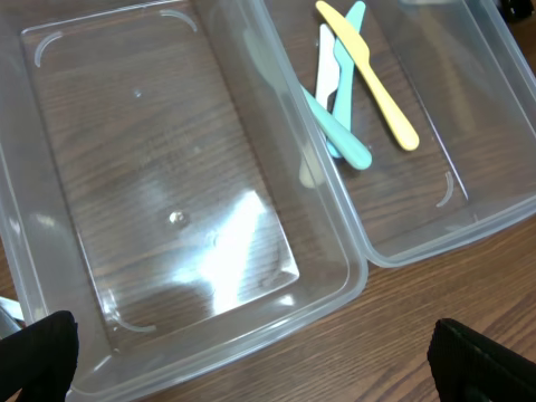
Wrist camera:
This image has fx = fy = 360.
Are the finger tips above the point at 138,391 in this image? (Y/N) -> Y.
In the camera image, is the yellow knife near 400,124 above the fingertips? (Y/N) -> Y.
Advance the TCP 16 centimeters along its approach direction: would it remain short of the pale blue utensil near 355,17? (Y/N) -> Y
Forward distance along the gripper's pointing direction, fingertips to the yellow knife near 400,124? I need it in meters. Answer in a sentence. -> The approach depth from the fingertips to the yellow knife near 400,124 is about 0.270 meters.
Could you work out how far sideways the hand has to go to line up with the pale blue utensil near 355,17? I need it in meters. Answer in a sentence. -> Compared with the fingertips, the pale blue utensil near 355,17 sits off to the side by 0.101 meters right.
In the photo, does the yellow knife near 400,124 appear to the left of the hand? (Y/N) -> N
